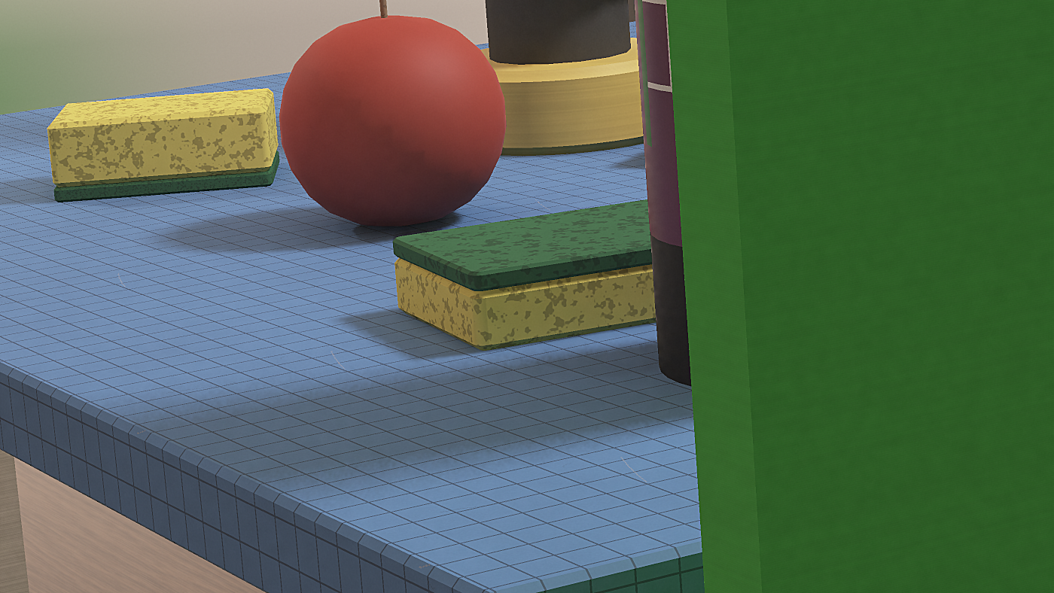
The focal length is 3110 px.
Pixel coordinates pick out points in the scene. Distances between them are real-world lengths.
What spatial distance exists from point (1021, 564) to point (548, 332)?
34.8 centimetres

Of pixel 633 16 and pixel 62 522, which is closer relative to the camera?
pixel 633 16

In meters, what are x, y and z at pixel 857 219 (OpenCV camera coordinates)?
(0.061, -0.014, 0.573)

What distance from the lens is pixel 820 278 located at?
0.571 metres

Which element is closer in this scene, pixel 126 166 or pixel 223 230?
pixel 223 230

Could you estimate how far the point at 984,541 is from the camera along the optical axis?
0.599m

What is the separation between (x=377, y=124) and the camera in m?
1.099

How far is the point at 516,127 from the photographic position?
1.268m

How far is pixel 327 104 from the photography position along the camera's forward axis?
1.105m

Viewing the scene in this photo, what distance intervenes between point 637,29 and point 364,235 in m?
0.276

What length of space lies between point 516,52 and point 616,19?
44 millimetres

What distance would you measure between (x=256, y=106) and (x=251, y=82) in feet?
1.014

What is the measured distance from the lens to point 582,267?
93.9 cm

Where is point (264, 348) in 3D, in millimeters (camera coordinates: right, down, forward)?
(-81, 16, 960)

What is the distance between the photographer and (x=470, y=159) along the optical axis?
111.5cm

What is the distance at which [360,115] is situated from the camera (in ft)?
3.607

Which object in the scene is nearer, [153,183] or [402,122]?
[402,122]

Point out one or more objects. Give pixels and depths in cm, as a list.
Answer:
- sponge (164,145): 124.1 cm
